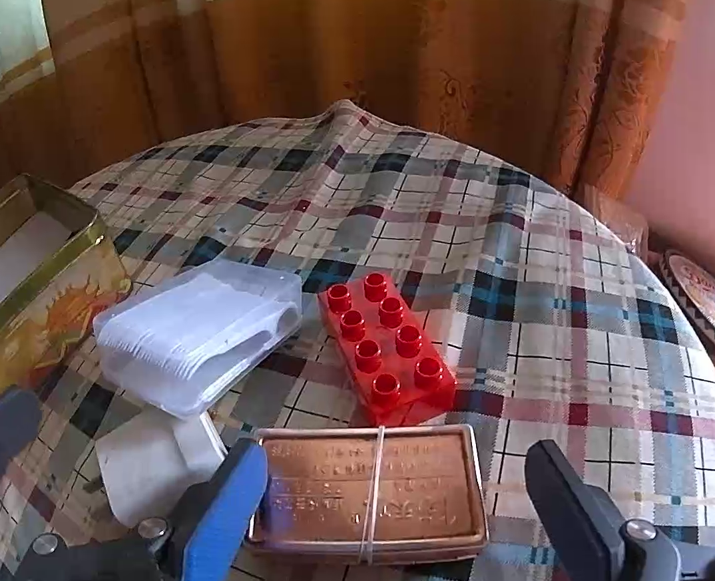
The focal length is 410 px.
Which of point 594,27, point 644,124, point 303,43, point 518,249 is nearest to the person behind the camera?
point 518,249

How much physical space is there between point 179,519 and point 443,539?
7.1 centimetres

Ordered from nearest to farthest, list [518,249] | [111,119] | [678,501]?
[678,501], [518,249], [111,119]

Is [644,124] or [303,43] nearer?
[644,124]

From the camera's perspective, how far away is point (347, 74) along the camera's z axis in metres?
0.514

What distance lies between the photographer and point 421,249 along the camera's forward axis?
20.7 cm

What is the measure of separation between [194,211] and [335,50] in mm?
360

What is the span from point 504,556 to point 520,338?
3.48 inches

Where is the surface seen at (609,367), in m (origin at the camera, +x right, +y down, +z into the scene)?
(0.101, 0.029, 0.140)

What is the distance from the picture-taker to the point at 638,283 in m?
0.169

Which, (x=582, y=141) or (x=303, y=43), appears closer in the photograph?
(x=582, y=141)

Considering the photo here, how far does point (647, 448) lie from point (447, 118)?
1.630 feet

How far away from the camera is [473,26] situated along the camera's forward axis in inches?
17.02

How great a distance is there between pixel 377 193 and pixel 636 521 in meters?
0.216

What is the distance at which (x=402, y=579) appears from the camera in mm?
101

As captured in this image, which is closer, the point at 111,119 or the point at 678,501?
the point at 678,501

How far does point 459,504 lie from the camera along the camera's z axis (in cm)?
10.4

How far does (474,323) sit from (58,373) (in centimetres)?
21.5

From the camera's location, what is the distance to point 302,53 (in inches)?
20.08

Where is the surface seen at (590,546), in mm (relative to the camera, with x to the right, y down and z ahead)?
(45, 50, 59)

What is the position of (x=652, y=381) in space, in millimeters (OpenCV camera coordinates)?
(119, 34, 131)

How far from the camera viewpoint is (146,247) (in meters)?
0.241

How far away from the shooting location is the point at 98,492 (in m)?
0.128
